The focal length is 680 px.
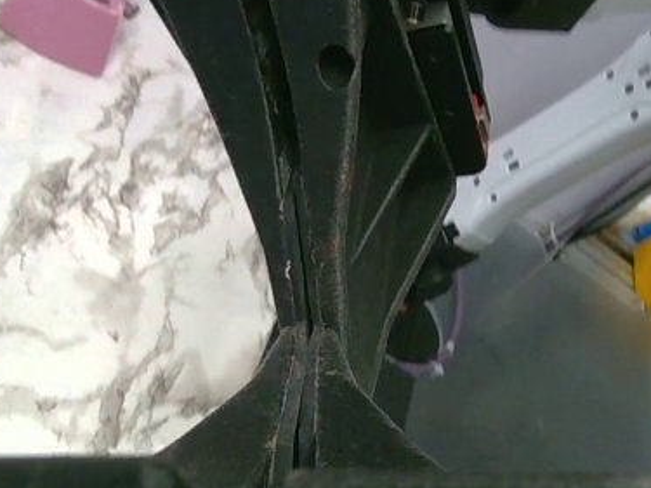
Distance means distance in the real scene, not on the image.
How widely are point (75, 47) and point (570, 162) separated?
413 millimetres

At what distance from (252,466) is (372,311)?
95 millimetres

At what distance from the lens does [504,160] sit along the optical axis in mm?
492

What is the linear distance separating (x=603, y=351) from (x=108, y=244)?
23.92 inches

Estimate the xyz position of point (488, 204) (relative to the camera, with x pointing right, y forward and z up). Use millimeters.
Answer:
(119, 494, 29)

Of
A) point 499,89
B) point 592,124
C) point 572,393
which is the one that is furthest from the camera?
point 499,89

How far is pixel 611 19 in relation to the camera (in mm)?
715

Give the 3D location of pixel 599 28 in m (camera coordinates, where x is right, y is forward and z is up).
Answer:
(0.294, 0.723, 0.230)

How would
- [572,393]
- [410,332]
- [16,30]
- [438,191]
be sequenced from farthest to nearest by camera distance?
[572,393]
[410,332]
[16,30]
[438,191]

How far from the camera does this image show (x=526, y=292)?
0.801 m

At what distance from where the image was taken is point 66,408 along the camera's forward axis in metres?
0.443

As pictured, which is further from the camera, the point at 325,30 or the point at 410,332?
the point at 410,332

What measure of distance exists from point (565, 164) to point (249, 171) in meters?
0.361

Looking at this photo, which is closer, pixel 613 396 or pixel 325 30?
pixel 325 30

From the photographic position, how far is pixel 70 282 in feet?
1.611

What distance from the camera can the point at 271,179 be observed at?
15.6 cm

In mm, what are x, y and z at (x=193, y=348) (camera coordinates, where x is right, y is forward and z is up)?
(-100, 518, -79)

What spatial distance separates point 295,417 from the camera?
95 millimetres

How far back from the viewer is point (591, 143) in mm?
456

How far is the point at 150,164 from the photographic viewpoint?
1.933 ft

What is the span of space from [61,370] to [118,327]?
53 millimetres

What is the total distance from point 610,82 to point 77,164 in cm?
40.3
